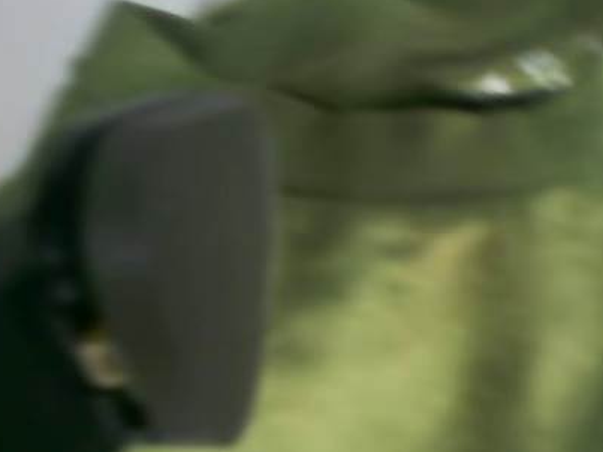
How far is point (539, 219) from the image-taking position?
17.6 centimetres

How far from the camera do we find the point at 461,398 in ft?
0.596

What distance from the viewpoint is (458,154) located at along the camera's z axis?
0.175 m

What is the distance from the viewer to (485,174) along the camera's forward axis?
0.175 meters

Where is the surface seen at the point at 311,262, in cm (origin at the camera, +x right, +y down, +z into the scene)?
(0.3, 0.8, 17.6)

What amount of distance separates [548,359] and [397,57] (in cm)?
7.6

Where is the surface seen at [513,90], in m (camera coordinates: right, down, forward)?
(0.047, -0.030, 0.177)

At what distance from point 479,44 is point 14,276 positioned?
0.131 meters

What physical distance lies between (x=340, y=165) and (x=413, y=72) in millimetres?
27

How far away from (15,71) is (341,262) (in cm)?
12.6

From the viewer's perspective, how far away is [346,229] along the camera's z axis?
0.176 metres

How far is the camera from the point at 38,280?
0.080 meters

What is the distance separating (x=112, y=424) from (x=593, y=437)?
0.121 metres

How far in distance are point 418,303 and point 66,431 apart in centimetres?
10.4

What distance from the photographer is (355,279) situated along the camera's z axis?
17.6 centimetres

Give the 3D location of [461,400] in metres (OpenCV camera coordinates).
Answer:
(0.036, 0.039, 0.182)

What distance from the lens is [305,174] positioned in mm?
178

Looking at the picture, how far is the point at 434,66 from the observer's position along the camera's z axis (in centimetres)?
18.1
